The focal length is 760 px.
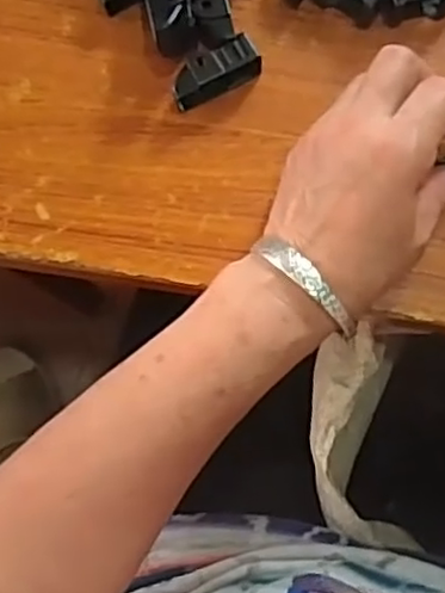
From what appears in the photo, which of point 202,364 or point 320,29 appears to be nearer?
point 202,364

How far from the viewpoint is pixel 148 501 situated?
0.341 metres

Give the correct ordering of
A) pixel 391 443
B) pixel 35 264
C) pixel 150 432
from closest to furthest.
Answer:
pixel 150 432 < pixel 35 264 < pixel 391 443

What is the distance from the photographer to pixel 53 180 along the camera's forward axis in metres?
0.412

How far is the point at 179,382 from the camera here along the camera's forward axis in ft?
1.104

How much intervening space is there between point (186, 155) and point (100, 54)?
2.95 inches

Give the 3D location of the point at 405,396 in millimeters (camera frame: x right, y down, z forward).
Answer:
(159, 87, 652)

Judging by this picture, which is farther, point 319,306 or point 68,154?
point 68,154

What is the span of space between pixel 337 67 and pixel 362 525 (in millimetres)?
275

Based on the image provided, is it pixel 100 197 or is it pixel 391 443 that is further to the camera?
pixel 391 443

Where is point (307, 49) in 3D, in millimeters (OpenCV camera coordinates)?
(47, -137, 417)

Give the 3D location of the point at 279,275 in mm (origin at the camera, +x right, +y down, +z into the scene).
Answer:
(27, -10, 345)

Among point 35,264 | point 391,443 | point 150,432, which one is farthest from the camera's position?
point 391,443

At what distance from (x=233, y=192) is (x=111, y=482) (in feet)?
0.529

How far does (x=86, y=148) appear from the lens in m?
0.414

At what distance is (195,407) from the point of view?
0.334 metres

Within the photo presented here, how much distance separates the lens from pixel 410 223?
343 mm

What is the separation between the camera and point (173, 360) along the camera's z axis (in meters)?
0.344

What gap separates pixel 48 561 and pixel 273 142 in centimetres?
22.9

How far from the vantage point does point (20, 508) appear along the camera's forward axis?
32.0 centimetres

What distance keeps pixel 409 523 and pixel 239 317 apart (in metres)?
0.384

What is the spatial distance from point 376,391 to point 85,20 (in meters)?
0.302

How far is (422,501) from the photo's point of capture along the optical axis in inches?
25.43
